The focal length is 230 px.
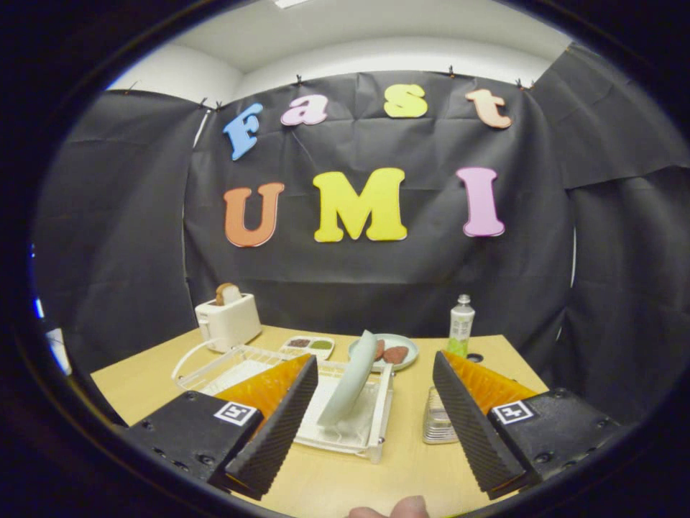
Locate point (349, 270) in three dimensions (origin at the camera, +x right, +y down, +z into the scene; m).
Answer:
(0.017, 0.052, 0.883)

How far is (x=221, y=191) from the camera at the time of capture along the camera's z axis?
0.989m

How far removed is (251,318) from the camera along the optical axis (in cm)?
73.9

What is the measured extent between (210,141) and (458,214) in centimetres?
135.9

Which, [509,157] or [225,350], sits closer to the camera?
[225,350]

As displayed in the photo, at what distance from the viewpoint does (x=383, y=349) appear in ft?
2.084

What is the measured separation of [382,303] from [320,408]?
55.0 cm

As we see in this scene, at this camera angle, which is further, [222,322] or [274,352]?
[222,322]

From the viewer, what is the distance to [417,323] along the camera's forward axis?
83.7 centimetres

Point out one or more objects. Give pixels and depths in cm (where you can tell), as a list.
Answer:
- small clear basket (435, 424)
- white toaster (228, 322): 62.2 cm
- round dish (405, 342): 66.9 cm
- white dish rack (371, 424)
- bottle (462, 325): 50.4 cm
- small divided tray (308, 345): 68.8 cm

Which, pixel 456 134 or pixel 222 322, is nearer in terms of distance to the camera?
pixel 222 322

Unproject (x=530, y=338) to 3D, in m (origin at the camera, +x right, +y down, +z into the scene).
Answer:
(0.795, 0.403, 0.707)

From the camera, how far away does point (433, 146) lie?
31.66 inches

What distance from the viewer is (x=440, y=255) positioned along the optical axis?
0.803m

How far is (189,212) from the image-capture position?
1022 mm

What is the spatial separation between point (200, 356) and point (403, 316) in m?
0.752

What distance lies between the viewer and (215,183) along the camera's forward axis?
99.4 cm

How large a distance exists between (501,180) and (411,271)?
0.573 metres
